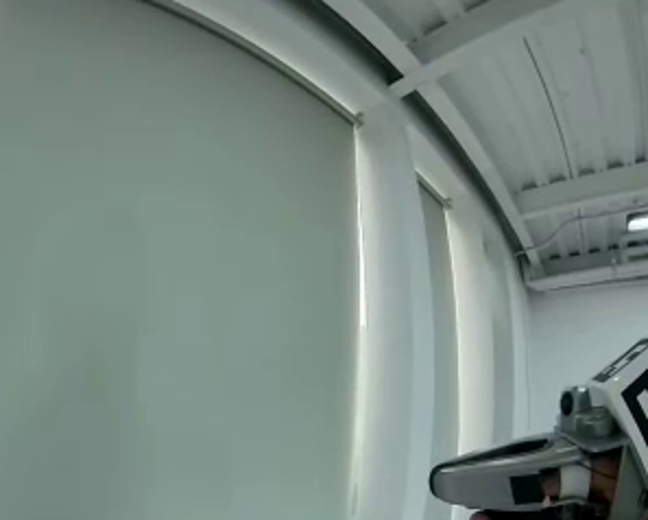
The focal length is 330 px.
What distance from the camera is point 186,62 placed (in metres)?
0.98

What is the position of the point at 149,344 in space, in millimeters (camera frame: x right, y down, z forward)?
(-359, 163, 605)

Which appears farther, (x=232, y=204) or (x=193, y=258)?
(x=232, y=204)

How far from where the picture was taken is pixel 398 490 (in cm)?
98.9

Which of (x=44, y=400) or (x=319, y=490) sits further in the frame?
(x=319, y=490)

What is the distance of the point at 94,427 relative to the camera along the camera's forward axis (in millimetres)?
454

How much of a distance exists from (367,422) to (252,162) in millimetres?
975

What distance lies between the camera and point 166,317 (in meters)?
0.66

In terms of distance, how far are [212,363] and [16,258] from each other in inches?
19.20

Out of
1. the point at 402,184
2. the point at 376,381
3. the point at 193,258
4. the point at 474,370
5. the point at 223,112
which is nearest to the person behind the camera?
the point at 193,258

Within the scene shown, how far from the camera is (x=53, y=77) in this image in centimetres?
62.4

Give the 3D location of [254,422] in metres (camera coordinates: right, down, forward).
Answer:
(-0.163, 0.411, 0.762)

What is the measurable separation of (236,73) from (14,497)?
1.39m

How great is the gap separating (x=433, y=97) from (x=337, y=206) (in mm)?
930

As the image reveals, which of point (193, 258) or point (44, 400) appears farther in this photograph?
point (193, 258)

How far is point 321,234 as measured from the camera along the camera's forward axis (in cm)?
122.6

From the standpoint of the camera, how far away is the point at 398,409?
3.663 feet

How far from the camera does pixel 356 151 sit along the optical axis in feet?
5.40

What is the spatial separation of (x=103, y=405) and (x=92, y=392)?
1.38 inches

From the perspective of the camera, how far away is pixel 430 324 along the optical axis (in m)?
1.34

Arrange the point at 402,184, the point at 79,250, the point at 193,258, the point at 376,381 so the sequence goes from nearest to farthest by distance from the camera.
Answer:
1. the point at 79,250
2. the point at 193,258
3. the point at 376,381
4. the point at 402,184

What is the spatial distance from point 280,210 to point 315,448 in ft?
2.48

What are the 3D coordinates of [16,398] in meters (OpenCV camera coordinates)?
(-0.515, 0.207, 0.362)
